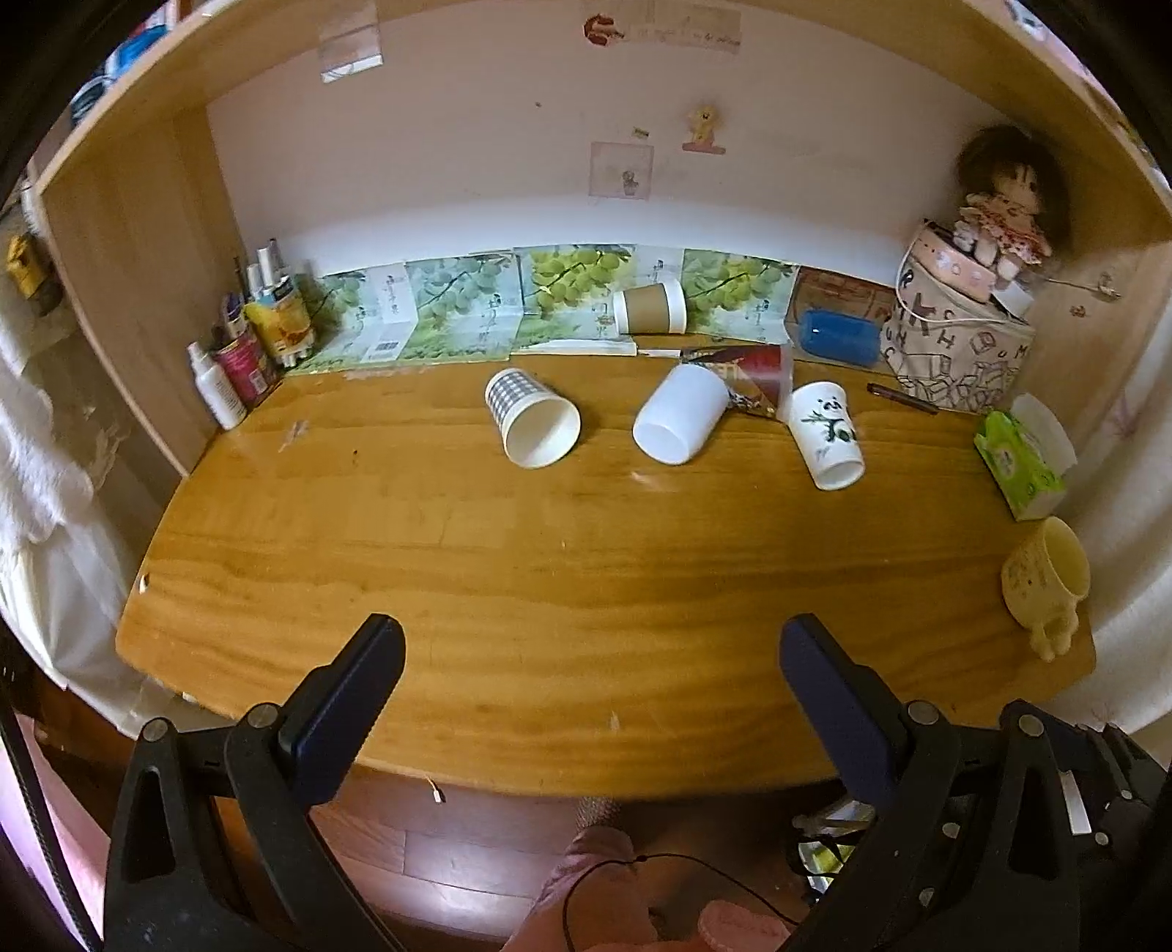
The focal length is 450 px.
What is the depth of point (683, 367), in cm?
41.6
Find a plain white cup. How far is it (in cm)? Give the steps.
Location: (673, 425)
Edge pixels: (652, 395), (709, 433)
Span in the image = sqrt((709 - 652)^2 + (433 - 395)^2) = 69 px
Physical span ≈ 6.2 cm
Depth = focal length * physical span / span in the image = 450 * 6.2 / 69 = 40.4 cm
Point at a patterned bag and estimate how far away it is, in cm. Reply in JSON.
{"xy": [954, 351], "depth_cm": 40.2}
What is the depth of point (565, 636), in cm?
31.4
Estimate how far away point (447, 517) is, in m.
0.379
